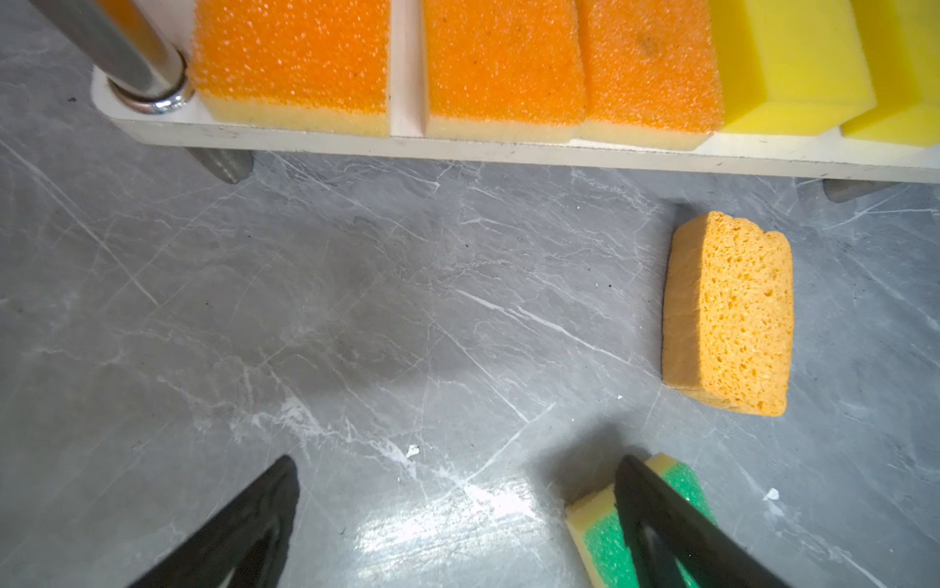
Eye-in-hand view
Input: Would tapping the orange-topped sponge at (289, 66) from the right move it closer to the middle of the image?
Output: no
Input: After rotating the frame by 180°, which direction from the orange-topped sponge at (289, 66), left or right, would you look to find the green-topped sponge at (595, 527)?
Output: left
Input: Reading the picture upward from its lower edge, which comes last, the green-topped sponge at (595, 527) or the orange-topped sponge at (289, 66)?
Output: the orange-topped sponge
